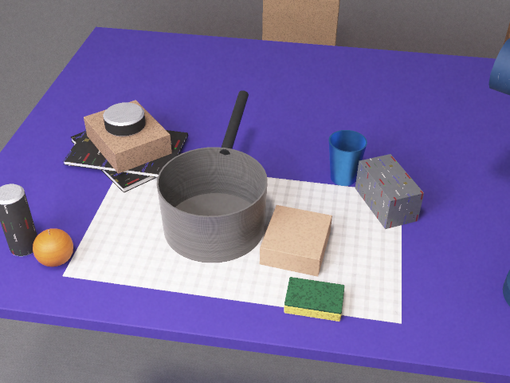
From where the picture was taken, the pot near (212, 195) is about 4ft away.
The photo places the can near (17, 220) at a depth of 4ft.
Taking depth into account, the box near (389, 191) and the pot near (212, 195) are 1ft apart.
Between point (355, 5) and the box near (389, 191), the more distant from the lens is point (355, 5).
